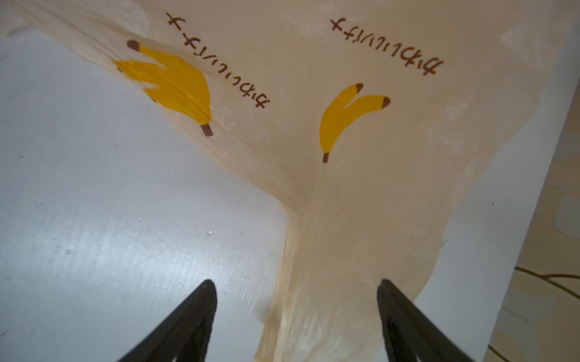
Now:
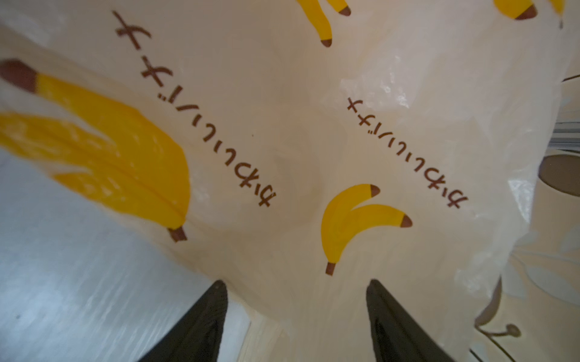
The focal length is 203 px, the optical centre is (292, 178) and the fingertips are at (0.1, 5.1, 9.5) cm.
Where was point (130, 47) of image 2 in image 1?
[176, 29]
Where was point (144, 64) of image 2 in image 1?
[184, 38]
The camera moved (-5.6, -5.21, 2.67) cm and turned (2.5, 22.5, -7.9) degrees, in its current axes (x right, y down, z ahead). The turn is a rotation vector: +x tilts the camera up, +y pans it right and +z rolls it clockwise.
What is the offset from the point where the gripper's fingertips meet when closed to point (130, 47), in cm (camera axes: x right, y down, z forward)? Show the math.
Match in image 1: (176, 29)
Lens distortion: small, but non-square pixels can throw off triangulation
Estimated depth ≈ 8.5 cm
Right of the camera ≈ -6.8 cm
Down from the camera ≈ -5.1 cm
Offset = (right, down, depth) − fingertips = (-6.8, -5.1, 8.5) − (0.1, 5.1, 9.5) = (-6.9, -10.2, -1.0) cm
Between the fingers? no
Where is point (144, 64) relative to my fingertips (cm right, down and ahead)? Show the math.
Match in image 1: (184, 38)
Lens distortion: small, but non-square pixels can throw off triangulation
Estimated depth ≈ 8.8 cm
Right of the camera ≈ -6.5 cm
Down from the camera ≈ -4.6 cm
Offset = (right, down, depth) − fingertips = (-6.5, -4.6, 8.8) − (0.1, 5.1, 9.5) = (-6.6, -9.7, -0.7) cm
Between the fingers? no
